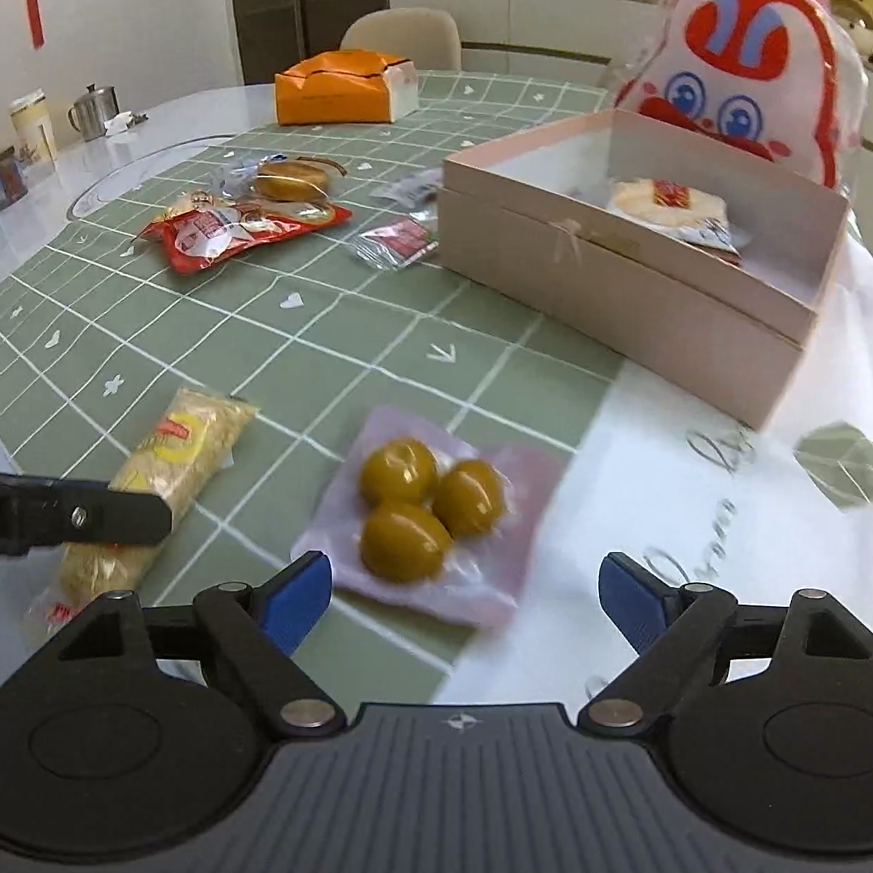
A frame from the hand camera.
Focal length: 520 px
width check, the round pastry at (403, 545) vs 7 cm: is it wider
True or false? false
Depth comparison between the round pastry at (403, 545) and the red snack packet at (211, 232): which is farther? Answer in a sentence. The red snack packet is the more distant one.
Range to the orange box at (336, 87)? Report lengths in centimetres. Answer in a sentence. That's 48.4 cm.
